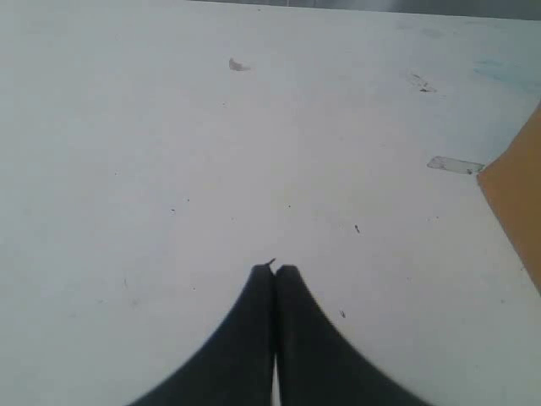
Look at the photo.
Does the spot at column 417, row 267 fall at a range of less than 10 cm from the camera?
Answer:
No.
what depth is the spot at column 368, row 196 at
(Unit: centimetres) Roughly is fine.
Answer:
34 cm.
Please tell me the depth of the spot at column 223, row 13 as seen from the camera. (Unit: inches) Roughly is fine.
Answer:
24 in.
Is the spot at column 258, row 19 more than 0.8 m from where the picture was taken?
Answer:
No.
